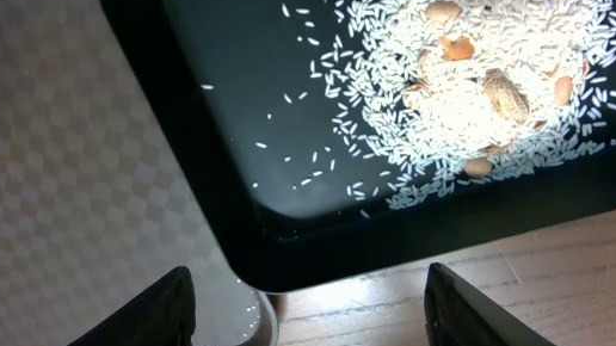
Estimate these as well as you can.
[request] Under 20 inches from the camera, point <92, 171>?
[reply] Yes
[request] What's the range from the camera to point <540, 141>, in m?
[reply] 0.200 meters
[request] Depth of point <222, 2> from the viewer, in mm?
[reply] 200 millimeters
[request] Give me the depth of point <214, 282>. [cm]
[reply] 26.3 centimeters
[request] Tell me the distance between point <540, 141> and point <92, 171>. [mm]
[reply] 264 millimeters
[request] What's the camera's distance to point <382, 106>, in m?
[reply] 0.206 meters
